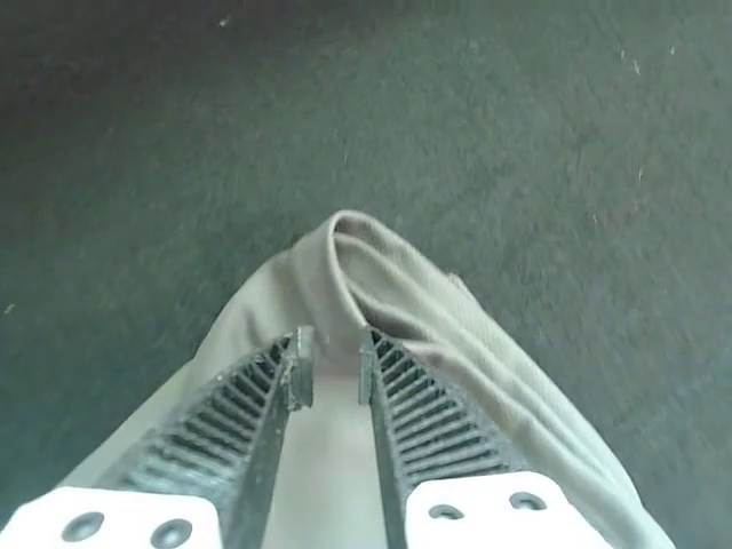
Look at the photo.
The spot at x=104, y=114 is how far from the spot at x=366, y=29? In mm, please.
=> about 124 mm
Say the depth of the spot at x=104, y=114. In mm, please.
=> about 228 mm
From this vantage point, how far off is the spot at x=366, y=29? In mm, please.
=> about 240 mm
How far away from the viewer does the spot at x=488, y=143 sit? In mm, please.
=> about 220 mm
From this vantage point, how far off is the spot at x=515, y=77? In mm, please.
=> about 230 mm
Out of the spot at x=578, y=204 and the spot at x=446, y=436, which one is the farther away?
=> the spot at x=578, y=204
